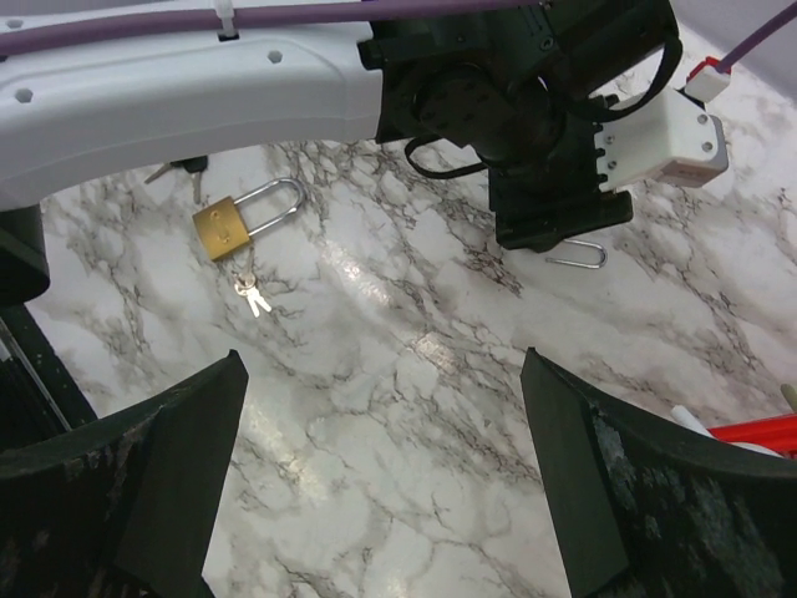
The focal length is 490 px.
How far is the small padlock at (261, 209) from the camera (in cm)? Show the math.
True size ≈ 11.6 cm
Edge pixels: (201, 239), (304, 188)
Size in the image = √((304 - 201)² + (239 - 188)²) = 115 px
Distance = focal length · true size / size in the image = 490 · 11.6 / 115 = 49.4 cm
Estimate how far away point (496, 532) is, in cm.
40.6
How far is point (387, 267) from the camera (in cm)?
47.5
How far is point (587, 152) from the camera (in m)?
0.333
